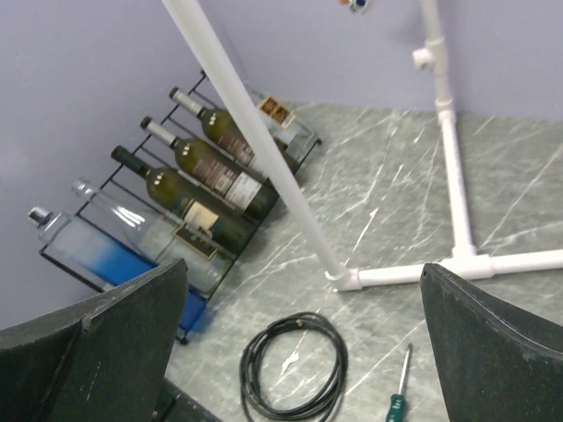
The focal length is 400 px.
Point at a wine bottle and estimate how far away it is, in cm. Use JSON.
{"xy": [202, 162], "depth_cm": 75.1}
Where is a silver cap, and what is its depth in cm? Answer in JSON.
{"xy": [40, 214], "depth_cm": 63.7}
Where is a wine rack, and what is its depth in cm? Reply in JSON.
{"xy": [118, 177], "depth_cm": 75.0}
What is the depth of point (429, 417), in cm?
49.6
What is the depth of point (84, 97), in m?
0.784
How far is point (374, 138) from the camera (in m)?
0.859
